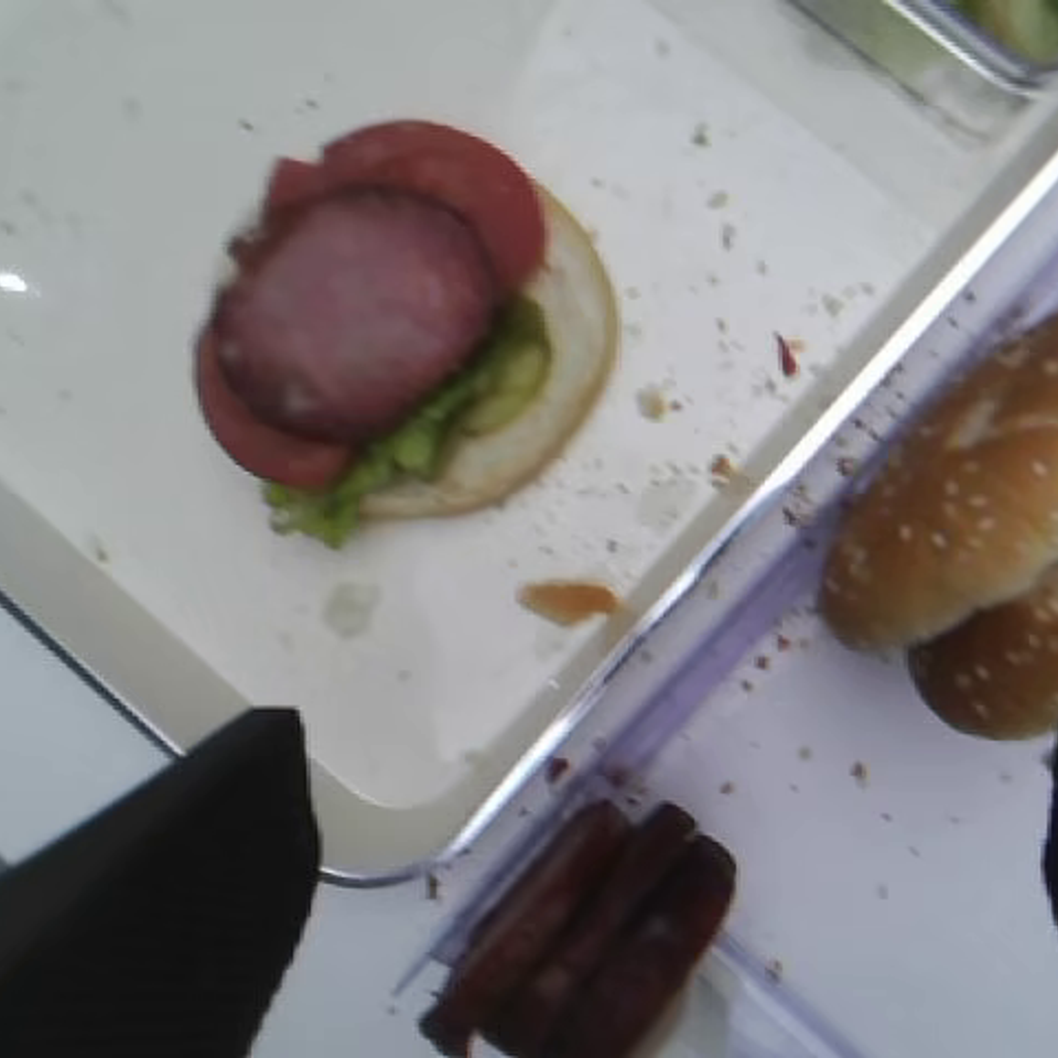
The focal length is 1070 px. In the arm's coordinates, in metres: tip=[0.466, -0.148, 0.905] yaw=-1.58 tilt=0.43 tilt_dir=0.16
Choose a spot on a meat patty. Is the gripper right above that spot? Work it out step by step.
Meat patty: at (360, 298)
Spot straight below the gripper: (720, 658)
Offset right in the picture ~ -0.073 m
Offset up in the picture ~ 0.077 m
Picture right, in the arm's axes = (cos(yaw), sin(yaw)) = (cos(-1.58), sin(-1.58)) = (-0.009, -1.000)
Picture up, in the arm's axes = (-sin(yaw), cos(yaw)) = (1.000, -0.009)
Move = offset right * picture right + offset up * picture up = -0.073 * (-0.009, -1.000) + 0.077 * (1.000, -0.009) = (0.078, 0.072) m
Goal = tip + move = (0.466, -0.148) + (0.078, 0.072) = (0.544, -0.076) m
Length of the move = sqrt(0.078**2 + 0.072**2) = 0.106 m
Lined up (within 0.02 m)? 0.106 >= 0.02, so no
